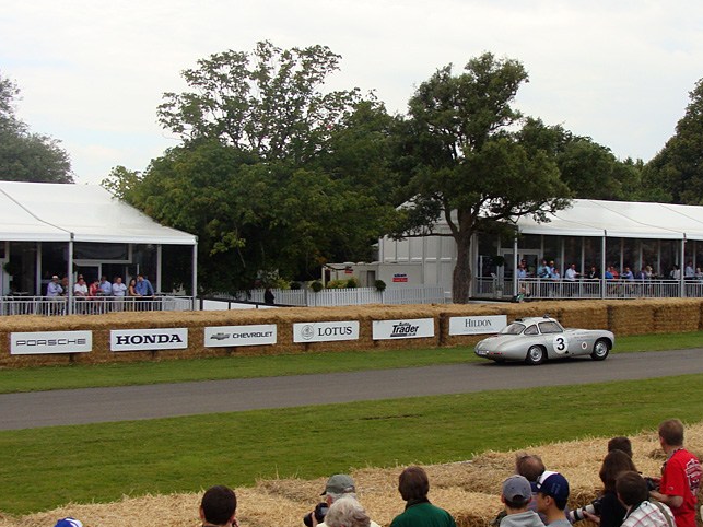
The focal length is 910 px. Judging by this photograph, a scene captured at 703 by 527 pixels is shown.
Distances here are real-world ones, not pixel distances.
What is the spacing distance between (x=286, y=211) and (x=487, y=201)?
33.5 feet

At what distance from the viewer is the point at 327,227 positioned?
4198cm

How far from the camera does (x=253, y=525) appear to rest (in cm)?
731

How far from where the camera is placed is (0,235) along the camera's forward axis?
3204cm

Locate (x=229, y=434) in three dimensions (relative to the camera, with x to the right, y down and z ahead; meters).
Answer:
(-2.07, 2.90, 15.54)

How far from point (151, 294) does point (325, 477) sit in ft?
81.7

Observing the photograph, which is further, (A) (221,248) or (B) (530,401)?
(A) (221,248)

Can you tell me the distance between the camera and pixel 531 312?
3189 centimetres

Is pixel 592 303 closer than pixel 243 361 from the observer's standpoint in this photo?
No

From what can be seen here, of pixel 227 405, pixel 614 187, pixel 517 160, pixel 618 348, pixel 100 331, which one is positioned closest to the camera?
pixel 227 405

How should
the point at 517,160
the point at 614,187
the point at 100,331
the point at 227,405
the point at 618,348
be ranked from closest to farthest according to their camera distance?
the point at 227,405
the point at 100,331
the point at 618,348
the point at 517,160
the point at 614,187

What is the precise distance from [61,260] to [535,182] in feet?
67.6

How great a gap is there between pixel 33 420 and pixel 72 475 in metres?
5.10

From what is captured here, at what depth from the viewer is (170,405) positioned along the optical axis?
18767 millimetres

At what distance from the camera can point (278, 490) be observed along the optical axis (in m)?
8.83

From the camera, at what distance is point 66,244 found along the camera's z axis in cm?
3809

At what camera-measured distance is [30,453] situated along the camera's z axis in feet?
46.8

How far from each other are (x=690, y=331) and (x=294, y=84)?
2156 cm

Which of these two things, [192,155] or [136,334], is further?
[192,155]

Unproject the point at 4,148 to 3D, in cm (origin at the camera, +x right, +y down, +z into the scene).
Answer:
(-2899, -965, 7910)

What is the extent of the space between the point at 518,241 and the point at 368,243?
9488mm

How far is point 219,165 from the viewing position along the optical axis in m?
40.3

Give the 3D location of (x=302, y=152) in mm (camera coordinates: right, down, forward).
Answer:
(-2339, -5342, 44303)
